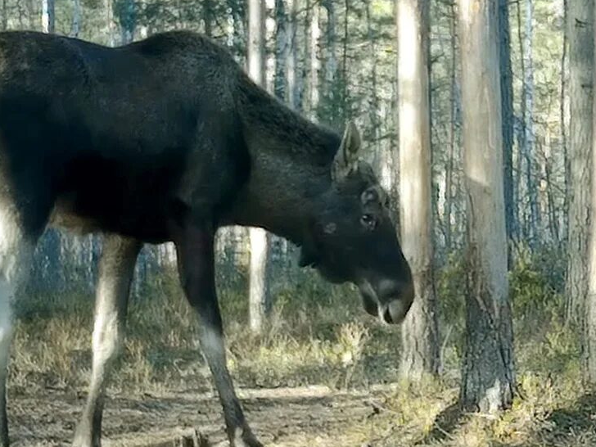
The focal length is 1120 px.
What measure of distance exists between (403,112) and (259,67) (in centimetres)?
661

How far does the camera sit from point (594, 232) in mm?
8320

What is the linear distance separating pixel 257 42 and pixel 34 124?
931cm

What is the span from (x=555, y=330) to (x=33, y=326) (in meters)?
6.37

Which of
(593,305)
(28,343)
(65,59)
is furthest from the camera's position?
(28,343)

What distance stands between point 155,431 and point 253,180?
2.27 metres

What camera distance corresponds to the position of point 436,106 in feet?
117

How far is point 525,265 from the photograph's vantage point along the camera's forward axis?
14781mm

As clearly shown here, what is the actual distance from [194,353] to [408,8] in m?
5.40

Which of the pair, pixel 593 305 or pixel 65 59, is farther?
pixel 593 305

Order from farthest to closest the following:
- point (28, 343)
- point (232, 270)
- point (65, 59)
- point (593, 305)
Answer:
point (232, 270) > point (28, 343) > point (593, 305) > point (65, 59)

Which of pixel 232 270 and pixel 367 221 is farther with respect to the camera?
pixel 232 270

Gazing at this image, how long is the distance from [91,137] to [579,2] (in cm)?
909

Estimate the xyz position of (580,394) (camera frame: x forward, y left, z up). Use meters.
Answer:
(7.93, -2.02, -1.22)

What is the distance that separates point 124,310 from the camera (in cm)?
749

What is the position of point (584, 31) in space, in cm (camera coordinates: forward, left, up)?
(1388, -359, 240)

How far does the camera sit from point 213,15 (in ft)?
73.1

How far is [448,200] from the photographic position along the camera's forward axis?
30.6 meters

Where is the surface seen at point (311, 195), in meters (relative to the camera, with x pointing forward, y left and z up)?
(7.81, -0.09, 0.20)

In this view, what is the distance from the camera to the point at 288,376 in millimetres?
11484

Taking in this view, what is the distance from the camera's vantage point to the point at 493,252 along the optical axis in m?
7.70

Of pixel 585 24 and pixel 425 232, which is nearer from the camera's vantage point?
pixel 425 232

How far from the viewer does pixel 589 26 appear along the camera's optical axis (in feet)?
45.6
